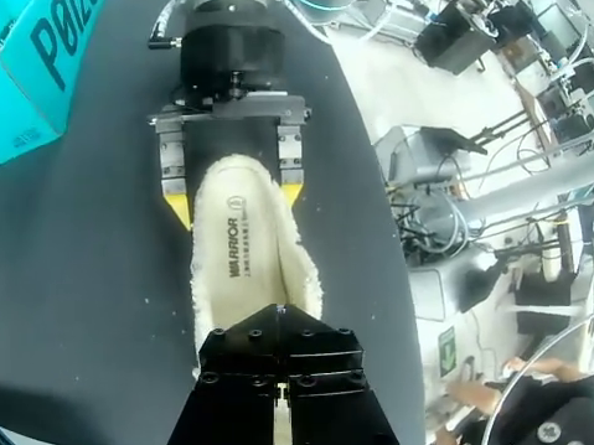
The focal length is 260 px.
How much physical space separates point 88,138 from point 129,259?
177 millimetres

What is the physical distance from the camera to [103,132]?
257 millimetres

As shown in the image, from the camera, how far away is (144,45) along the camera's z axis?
325 millimetres

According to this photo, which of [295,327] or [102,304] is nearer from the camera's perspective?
[295,327]

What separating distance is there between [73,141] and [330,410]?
1.243 feet

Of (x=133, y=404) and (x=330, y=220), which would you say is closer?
(x=133, y=404)

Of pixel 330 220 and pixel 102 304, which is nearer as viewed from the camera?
pixel 102 304

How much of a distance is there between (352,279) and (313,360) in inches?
9.22

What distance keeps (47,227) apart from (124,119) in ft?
0.568

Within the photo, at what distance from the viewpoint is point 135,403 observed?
17.8cm

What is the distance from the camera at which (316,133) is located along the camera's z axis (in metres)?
0.365

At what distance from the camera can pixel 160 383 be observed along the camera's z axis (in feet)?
0.644

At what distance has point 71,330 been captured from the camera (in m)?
0.177

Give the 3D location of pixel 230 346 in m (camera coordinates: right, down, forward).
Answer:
(-0.022, 0.044, 0.082)

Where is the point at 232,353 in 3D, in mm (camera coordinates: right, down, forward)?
(-21, 45, 79)

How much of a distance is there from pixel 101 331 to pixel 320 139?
0.367 meters

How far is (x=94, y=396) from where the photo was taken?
0.162 m

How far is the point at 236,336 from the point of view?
0.088m

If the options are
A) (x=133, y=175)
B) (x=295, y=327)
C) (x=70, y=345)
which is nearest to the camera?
(x=295, y=327)

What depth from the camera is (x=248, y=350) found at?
0.266 ft

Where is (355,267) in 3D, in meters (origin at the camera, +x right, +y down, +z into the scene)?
(0.071, 0.054, 0.311)

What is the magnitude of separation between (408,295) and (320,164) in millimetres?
216

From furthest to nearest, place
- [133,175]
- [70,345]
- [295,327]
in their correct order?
[133,175] → [70,345] → [295,327]
